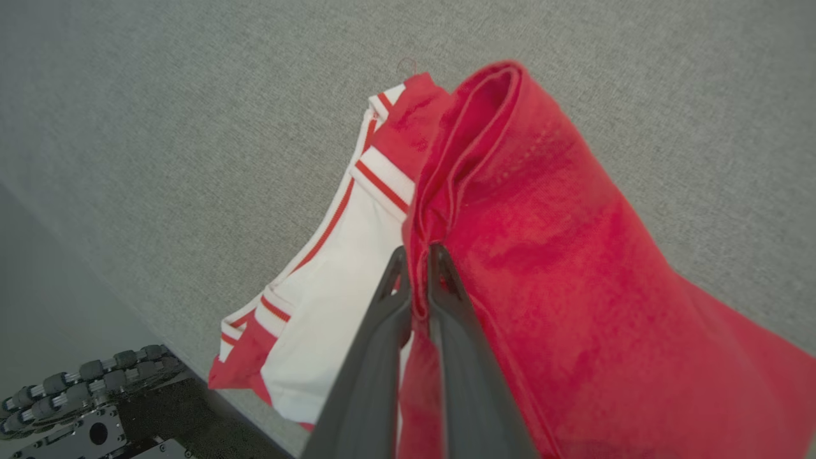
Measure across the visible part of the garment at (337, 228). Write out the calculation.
True size ~ 17.4 cm
Edges: (257, 394), (410, 78)
Size in pixels = sqrt((410 - 257)**2 + (394 - 78)**2) = 351 px
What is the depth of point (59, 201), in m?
0.20
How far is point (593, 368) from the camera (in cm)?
13.0
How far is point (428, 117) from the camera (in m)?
0.14
